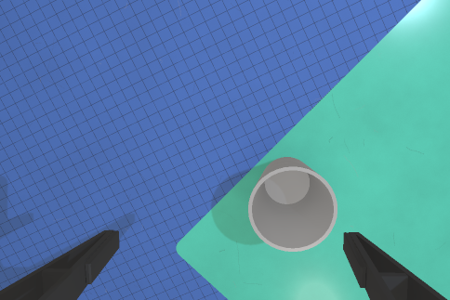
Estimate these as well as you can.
forward TCP travel left to the cup at pixel (292,206) = 10.0 inches
tool-frame planar gripper move to pixel (337,116) = Right 3.3 inches and up 0.2 inches
pixel (371,102) gripper-relative location = Right 4.5 inches, up 0.8 inches and forward 10.3 inches
end effector advance needed to reach pixel (337,116) = 10.3 inches
